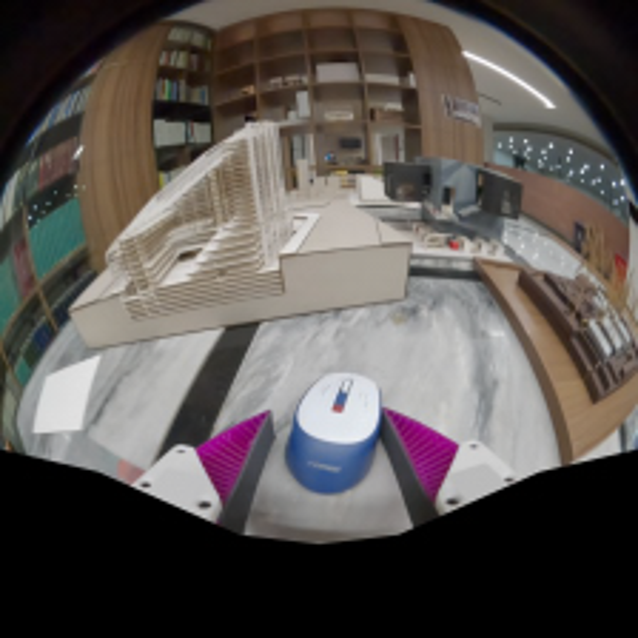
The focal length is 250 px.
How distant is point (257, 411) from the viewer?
0.700 ft

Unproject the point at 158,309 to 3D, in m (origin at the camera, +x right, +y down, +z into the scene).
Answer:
(-0.216, -0.012, 0.283)

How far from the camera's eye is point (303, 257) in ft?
0.932

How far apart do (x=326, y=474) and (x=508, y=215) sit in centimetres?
56.4

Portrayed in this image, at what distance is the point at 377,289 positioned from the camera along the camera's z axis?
0.325 m

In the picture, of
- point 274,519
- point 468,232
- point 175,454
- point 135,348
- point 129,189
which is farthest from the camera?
point 129,189

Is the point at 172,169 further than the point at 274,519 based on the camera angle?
Yes

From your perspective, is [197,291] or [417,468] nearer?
[417,468]

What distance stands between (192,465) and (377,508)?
13.1 cm

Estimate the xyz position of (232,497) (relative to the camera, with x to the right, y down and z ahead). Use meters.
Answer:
(-0.034, 0.069, 0.073)

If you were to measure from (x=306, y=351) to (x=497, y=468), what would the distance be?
0.748 ft

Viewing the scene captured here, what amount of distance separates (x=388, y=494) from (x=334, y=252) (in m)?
0.254

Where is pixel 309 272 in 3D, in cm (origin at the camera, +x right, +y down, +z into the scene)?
(-1.2, -5.5, 29.5)

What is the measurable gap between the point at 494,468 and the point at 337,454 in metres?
0.087

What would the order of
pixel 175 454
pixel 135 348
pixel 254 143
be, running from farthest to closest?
pixel 135 348 > pixel 254 143 > pixel 175 454

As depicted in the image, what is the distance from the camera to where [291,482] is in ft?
0.516

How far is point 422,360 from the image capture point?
25.1 cm

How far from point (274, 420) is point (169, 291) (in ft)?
0.680

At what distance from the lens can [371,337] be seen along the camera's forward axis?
0.287m

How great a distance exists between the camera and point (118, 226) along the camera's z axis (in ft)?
3.706

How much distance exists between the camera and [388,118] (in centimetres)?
207.5

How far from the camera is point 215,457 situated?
0.096 m

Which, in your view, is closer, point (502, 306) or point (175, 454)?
point (175, 454)
